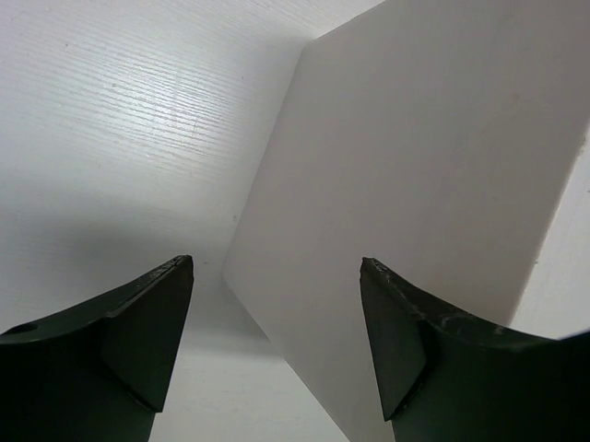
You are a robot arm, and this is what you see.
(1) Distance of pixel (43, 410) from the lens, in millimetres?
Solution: 65
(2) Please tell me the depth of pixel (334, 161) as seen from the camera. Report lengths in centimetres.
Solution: 24.2
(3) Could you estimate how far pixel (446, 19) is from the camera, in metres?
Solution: 0.185
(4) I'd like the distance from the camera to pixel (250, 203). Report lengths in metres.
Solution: 0.351
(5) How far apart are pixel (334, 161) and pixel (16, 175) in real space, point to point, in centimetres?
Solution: 24.8
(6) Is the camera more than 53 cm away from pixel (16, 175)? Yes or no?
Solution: no
